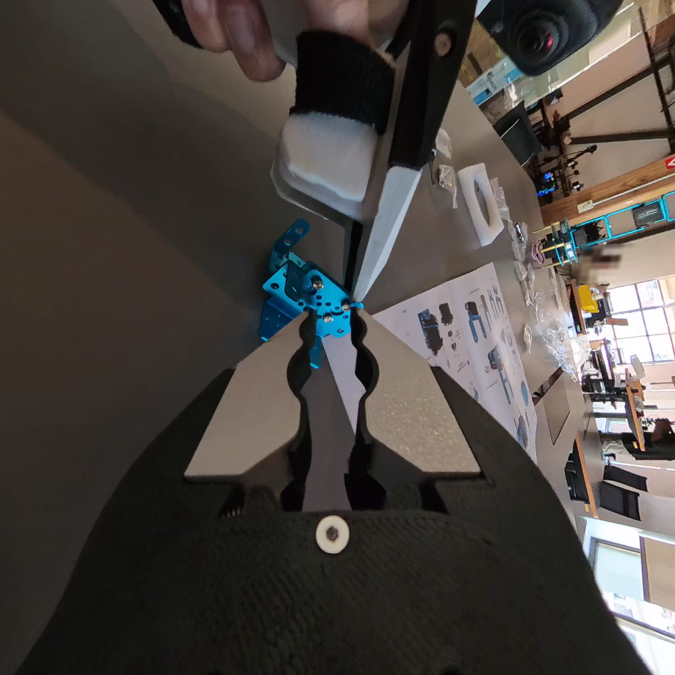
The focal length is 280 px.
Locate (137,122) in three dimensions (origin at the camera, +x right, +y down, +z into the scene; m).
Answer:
(-0.089, -0.096, 0.126)

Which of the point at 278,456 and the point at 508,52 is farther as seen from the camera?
the point at 508,52

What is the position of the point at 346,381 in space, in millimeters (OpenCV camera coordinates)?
(6, 29, 190)

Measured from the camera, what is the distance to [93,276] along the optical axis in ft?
0.35

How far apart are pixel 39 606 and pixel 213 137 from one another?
7.90 inches

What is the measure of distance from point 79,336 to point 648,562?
18.746 ft

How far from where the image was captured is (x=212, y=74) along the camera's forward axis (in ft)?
0.52

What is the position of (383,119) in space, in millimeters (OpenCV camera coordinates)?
(18, -83, 108)

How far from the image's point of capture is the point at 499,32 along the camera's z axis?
0.14 metres

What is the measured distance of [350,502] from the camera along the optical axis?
0.17m

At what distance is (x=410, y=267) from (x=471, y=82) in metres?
4.02

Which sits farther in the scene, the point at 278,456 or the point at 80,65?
the point at 80,65

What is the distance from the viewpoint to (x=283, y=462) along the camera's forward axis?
0.226 ft

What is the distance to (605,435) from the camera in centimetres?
350.0

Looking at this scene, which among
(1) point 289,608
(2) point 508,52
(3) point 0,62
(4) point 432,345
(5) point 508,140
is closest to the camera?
(1) point 289,608

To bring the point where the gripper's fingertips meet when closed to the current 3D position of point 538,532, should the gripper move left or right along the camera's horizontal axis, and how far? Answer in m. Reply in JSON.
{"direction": "right", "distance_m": 0.040}

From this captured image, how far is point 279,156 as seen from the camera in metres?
0.11

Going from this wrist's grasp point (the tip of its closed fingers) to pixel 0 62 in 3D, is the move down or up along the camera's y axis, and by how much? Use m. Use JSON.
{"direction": "up", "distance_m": 0.083}

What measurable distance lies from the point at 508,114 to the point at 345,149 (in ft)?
7.59

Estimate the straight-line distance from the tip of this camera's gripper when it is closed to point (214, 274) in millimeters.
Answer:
63

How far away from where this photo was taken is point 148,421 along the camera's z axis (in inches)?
4.39

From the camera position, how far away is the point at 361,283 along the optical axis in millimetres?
140

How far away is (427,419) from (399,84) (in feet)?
0.38

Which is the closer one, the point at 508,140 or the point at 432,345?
the point at 432,345

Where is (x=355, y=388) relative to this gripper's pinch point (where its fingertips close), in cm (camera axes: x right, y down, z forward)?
(1.4, 4.8, 4.2)

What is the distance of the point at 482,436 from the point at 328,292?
9.8 cm

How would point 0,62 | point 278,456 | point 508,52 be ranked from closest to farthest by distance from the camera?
point 278,456 → point 0,62 → point 508,52
